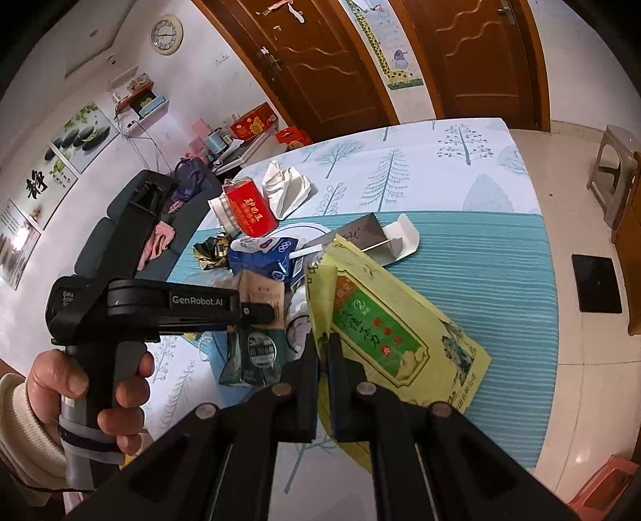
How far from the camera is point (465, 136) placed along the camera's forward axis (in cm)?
28.7

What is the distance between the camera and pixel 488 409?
126 millimetres

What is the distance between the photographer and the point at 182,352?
1.068 ft

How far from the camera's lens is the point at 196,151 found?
2.14 m

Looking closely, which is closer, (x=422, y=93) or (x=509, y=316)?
(x=509, y=316)

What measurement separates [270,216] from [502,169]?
33.5 cm

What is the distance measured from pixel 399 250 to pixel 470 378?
12.9 centimetres

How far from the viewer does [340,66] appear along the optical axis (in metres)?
1.38

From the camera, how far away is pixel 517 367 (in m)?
0.13

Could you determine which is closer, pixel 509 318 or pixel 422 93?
pixel 509 318

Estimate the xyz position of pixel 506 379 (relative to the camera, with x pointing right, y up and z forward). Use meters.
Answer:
(0.136, -0.075, 0.130)

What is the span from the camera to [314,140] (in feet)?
6.88

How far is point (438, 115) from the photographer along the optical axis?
1.33m

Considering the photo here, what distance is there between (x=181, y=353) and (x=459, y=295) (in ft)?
1.24

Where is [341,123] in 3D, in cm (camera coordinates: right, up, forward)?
(17.7, 134.1, 185.3)

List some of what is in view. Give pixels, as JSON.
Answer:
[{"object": "round clock", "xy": [166, 35]}, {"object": "stool", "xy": [613, 160]}, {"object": "small shelf", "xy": [138, 102]}, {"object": "giraffe height chart", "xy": [388, 43]}]

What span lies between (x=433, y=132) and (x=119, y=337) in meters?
0.46

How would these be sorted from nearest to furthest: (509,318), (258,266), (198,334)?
(509,318) → (258,266) → (198,334)
